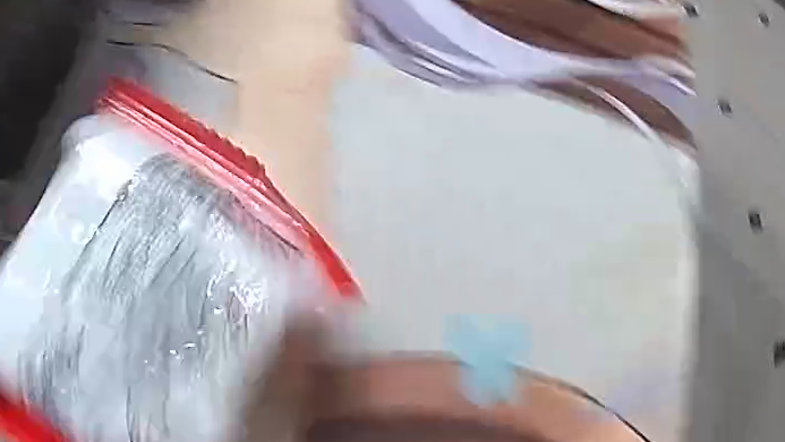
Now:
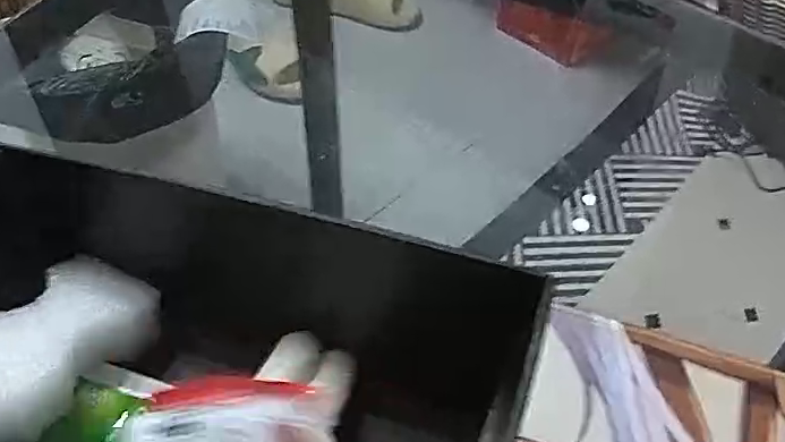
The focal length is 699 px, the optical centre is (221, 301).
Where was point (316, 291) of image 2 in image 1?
out of view
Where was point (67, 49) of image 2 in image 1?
out of view
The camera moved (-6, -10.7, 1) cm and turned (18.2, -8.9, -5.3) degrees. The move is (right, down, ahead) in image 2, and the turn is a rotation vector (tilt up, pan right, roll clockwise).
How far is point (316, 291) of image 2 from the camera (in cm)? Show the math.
In image 1: out of view, so can't triangulate
Depth: about 19.3 cm
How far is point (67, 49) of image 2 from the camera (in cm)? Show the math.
In image 1: out of view, so can't triangulate
Depth: about 45.9 cm
